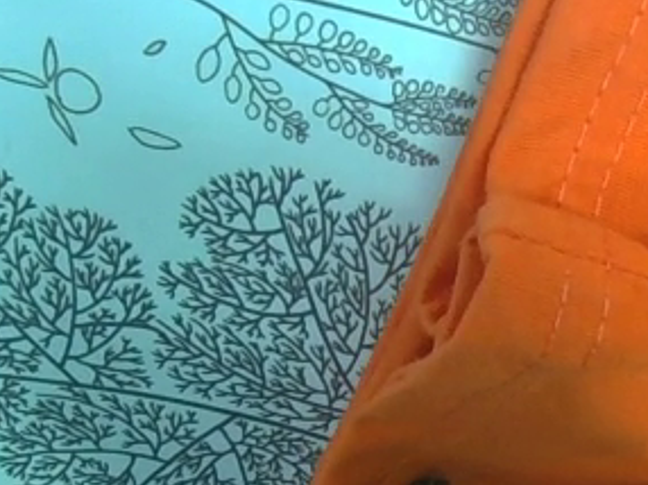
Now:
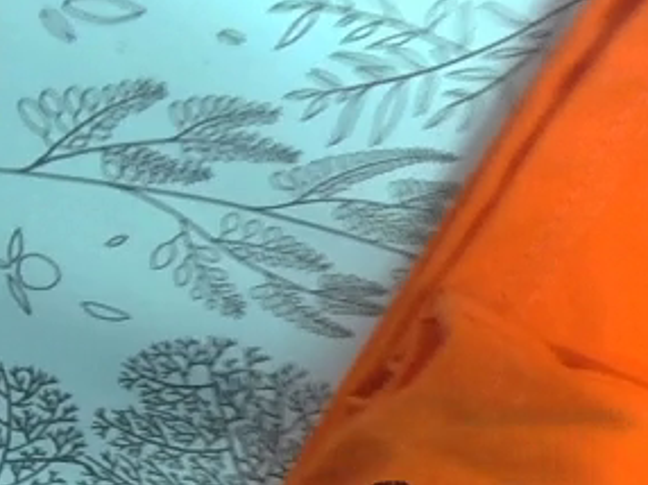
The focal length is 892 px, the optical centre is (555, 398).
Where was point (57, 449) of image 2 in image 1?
[126, 312]
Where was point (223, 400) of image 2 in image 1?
[297, 249]
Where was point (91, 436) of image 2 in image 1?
[160, 295]
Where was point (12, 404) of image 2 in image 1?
[73, 256]
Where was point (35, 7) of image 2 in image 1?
out of view
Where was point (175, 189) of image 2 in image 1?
out of view
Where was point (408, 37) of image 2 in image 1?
out of view
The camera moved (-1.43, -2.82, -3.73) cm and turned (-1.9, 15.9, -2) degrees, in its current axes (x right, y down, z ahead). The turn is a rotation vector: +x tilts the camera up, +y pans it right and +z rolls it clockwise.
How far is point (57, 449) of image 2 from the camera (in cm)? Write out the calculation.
In image 1: (126, 312)
Lens distortion: small
With the camera's turn undone = (126, 312) rotated by (1.9, -15.9, 2) degrees = (-235, 238)
Parallax in x = -235 − 57 = -292 px
Pixels from centre = -235 − 555 = -790 px
Depth = (focal length × move right − pixels from centre × move ahead) / parallax = (892 × (-1.43) − (-790) × (-3.73)) / (-292) = (-1275.56 − 2946.7) / (-292) = -4222.26 / (-292) = 14.5 cm
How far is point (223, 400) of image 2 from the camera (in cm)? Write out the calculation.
In image 1: (297, 249)
Lens distortion: small
With the camera's turn undone = (297, 249) rotated by (1.9, -15.9, 2) degrees = (1, 181)
Parallax in x = 1 − 223 = -222 px
Pixels from centre = 1 − 555 = -554 px
Depth = (focal length × move right − pixels from centre × move ahead) / parallax = (892 × (-1.43) − (-554) × (-3.73)) / (-222) = (-1275.56 − 2066.42) / (-222) = -3341.98 / (-222) = 15.1 cm
